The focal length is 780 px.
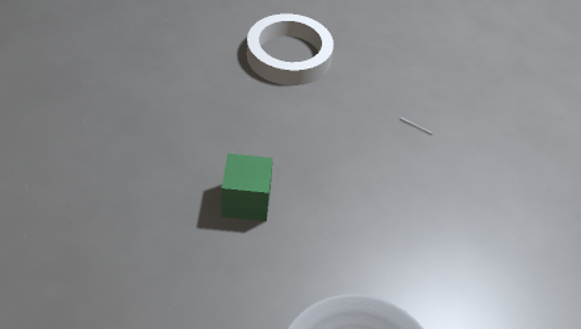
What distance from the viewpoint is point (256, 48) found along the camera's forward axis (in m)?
0.922

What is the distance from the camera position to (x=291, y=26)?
3.173ft

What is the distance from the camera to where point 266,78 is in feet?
3.023

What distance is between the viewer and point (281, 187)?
0.816m

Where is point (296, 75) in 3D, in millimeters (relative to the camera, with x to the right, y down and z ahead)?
(7, -103, 908)

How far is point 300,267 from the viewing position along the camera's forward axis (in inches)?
29.57

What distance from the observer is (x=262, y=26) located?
94.9 centimetres

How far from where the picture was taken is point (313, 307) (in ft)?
2.301

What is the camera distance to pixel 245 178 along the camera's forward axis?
76.1 centimetres

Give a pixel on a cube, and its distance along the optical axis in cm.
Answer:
[246,187], 75.4 cm
